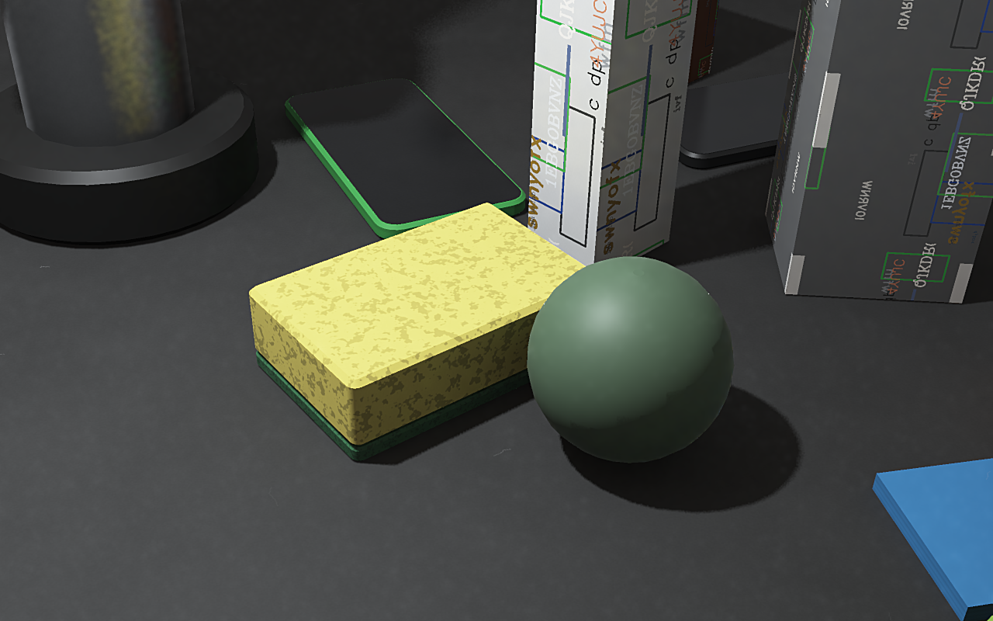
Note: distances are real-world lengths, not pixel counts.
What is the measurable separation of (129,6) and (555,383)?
0.800ft

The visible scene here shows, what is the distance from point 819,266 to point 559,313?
151 mm

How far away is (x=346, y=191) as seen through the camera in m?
0.537

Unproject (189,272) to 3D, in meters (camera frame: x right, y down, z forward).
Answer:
(-0.126, -0.016, 0.485)

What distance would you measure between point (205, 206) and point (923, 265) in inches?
11.75

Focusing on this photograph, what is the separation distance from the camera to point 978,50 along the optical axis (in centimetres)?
41.7

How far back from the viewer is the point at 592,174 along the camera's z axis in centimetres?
45.8

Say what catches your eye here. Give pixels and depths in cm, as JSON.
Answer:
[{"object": "phone", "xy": [399, 155], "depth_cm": 55.6}, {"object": "ball", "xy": [630, 359], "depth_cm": 35.3}]

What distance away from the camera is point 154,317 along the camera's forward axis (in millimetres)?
458

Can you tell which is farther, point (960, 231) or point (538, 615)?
point (960, 231)

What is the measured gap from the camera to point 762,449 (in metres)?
0.401

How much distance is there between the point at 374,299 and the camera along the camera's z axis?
1.351ft

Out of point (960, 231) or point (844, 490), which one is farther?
point (960, 231)

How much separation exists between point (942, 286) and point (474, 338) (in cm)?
20.1

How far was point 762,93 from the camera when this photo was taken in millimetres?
624

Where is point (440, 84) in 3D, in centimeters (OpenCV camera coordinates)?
(-3.1, -12.3, 64.5)

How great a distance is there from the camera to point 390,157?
1.821 ft

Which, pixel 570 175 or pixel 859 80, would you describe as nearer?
pixel 859 80
